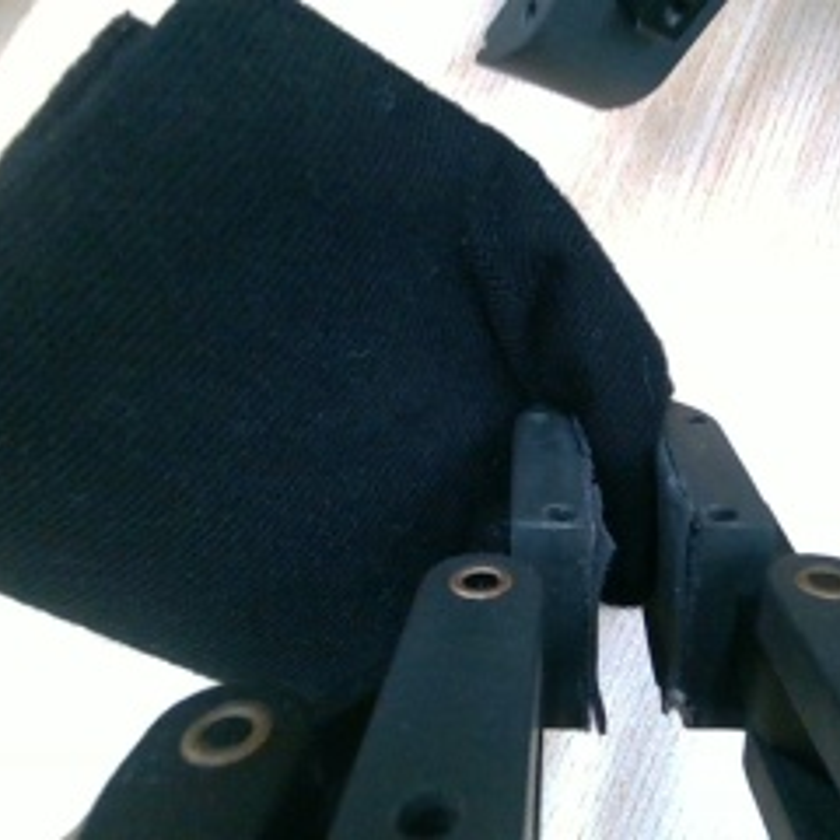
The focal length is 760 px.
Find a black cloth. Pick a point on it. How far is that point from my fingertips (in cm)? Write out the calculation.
Where the fingertips would meet: at (597, 470), depth: about 11.4 cm
Black cloth: at (190, 330), depth: about 7.3 cm
Ahead = object depth - fingertip depth = 7.3 - 11.4 = -4.1 cm
Right of the fingertips: about -4.3 cm
Down from the fingertips: about -1.6 cm
Straight-line distance = sqrt(ahead^2 + right^2 + down^2) = sqrt((-4.1)^2 + (-4.3)^2 + (-1.6)^2) = 6.2 cm
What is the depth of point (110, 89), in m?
0.07
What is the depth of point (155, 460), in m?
0.07
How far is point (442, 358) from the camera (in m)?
0.09
